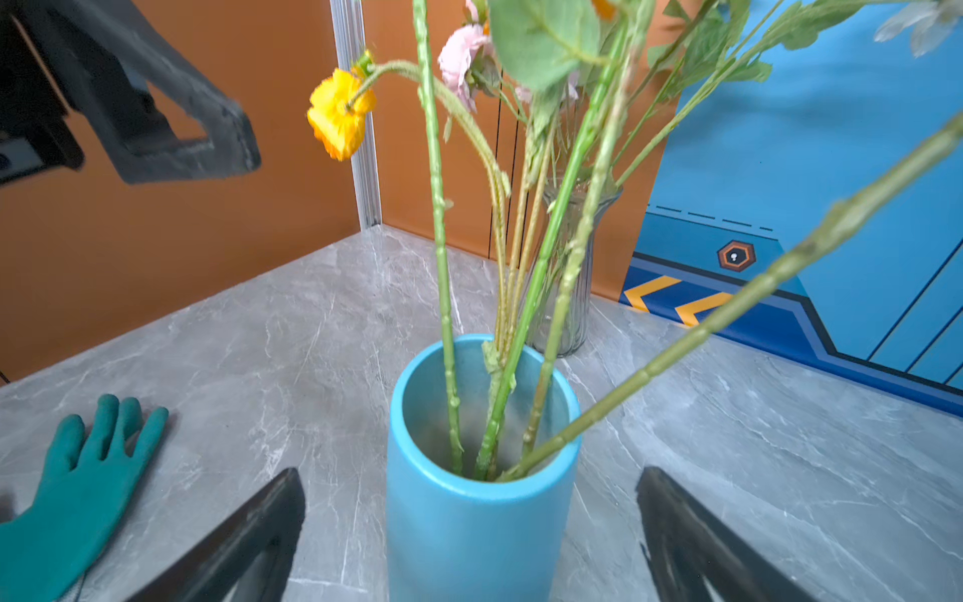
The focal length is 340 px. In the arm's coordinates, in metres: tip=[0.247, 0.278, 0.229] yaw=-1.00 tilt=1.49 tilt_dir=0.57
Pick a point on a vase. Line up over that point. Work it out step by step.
Vase: at (473, 534)
Going straight down, the gripper lands at: (465, 504)
Gap right in the picture ≈ 0.003 m
Gap up in the picture ≈ -0.002 m
Picture right, in the arm's axes = (cos(yaw), sin(yaw)) = (cos(-1.00), sin(-1.00)) = (0.540, -0.841)
Picture up, in the arm's axes = (-sin(yaw), cos(yaw)) = (0.841, 0.540)
Move = gap right · picture right + gap up · picture up = 0.003 · (0.540, -0.841) + (-0.002) · (0.841, 0.540) = (0.000, -0.004) m
Goal = tip + move = (0.247, 0.278) + (0.000, -0.004) = (0.247, 0.274) m
Length of the move = √(0.000² + (-0.004)²) = 0.004 m
Lined up to begin with (within 0.02 m)? 0.004 < 0.02, so yes
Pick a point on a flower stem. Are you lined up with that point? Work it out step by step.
Flower stem: at (850, 214)
Going straight down, the gripper lands at: (465, 504)
Gap right in the picture ≈ 0.080 m
Gap up in the picture ≈ 0.014 m
Picture right, in the arm's axes = (cos(yaw), sin(yaw)) = (cos(-1.00), sin(-1.00)) = (0.540, -0.841)
Picture up, in the arm's axes = (-sin(yaw), cos(yaw)) = (0.841, 0.540)
Move = gap right · picture right + gap up · picture up = 0.080 · (0.540, -0.841) + 0.014 · (0.841, 0.540) = (0.055, -0.060) m
Goal = tip + move = (0.247, 0.278) + (0.055, -0.060) = (0.302, 0.218) m
Length of the move = √(0.055² + (-0.060)²) = 0.081 m
Lined up (within 0.02 m)? 0.081 ≥ 0.02, so no
